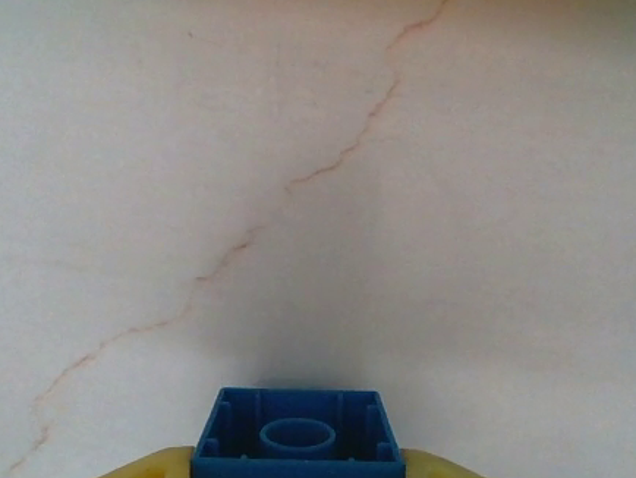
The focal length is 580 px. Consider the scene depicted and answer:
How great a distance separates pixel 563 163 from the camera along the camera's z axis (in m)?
0.124

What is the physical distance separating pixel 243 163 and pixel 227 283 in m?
0.026

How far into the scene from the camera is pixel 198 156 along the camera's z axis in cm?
12.2

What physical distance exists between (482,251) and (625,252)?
3.0cm

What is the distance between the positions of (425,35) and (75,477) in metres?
0.123

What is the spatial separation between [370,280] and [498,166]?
3.6 cm

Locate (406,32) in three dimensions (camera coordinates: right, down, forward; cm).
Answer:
(1.8, -4.2, 12.2)

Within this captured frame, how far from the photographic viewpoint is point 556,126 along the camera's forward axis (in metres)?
0.124

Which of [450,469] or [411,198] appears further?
[411,198]

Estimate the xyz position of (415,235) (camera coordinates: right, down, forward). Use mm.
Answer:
(21, -1, 124)

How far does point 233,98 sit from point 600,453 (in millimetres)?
111

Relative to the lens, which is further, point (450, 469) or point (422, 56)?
point (422, 56)

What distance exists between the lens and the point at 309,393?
0.108 metres

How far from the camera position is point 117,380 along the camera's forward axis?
12.4 cm

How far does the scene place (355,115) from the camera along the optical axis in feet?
0.403

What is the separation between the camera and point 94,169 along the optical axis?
12.2 cm

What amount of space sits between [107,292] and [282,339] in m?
0.039

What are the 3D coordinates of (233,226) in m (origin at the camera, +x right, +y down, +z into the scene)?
(-0.018, -0.003, 0.123)

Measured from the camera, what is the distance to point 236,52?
0.122 meters

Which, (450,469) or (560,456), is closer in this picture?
(450,469)

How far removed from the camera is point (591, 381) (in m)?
0.126
